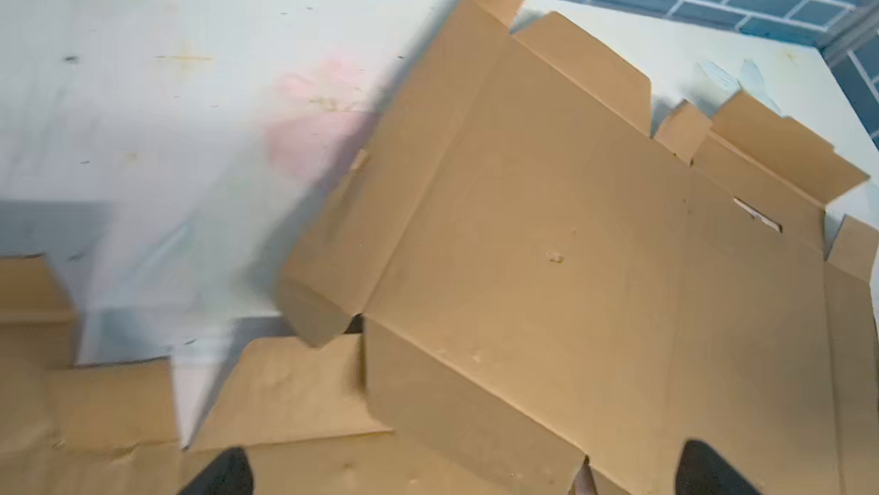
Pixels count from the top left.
- If the cardboard located at (604,297) were dragged vertically to the bottom of the photo, would the bottom-left quarter contain it?
- no
- Which way should a virtual pan shift the view, right or left, so that the cardboard located at (604,297) drifts toward the centre?
- right
